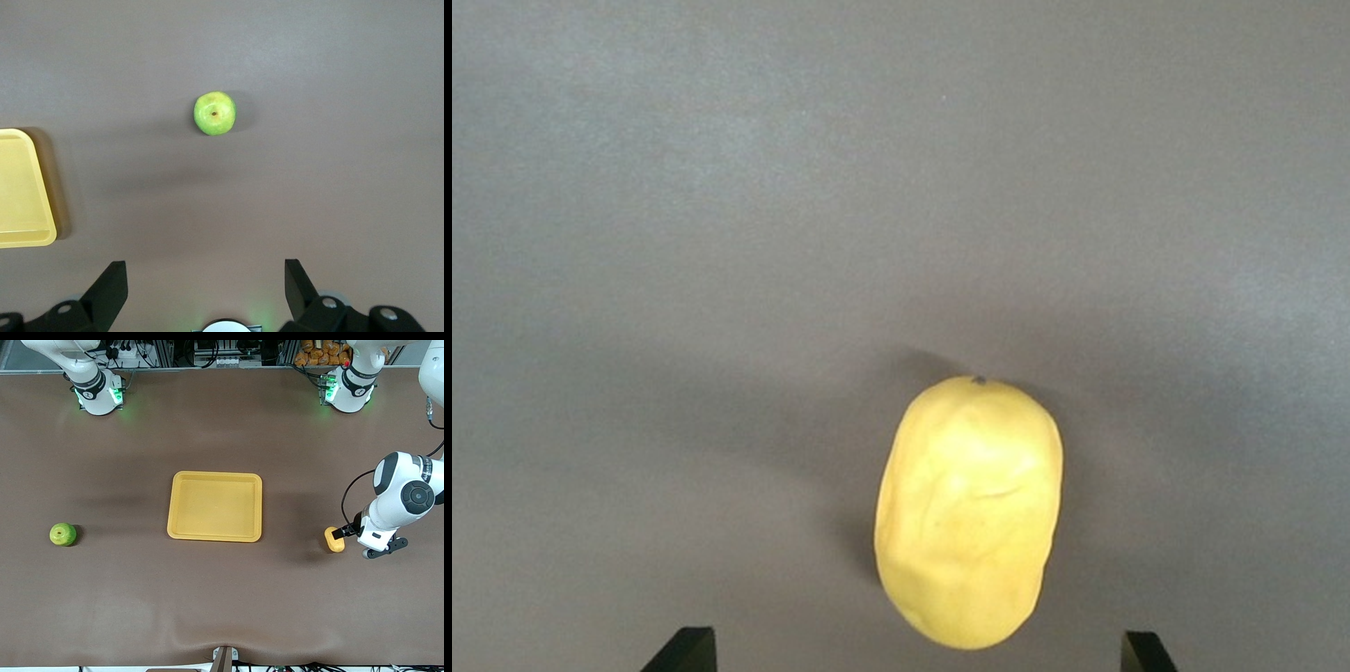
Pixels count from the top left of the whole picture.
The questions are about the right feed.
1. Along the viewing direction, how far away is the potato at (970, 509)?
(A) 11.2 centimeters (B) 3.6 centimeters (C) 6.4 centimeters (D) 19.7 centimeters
(D)
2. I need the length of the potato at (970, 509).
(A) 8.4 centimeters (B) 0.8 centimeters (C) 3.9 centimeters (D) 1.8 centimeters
(A)
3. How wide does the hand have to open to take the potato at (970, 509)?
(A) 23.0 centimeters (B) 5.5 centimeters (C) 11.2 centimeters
(B)
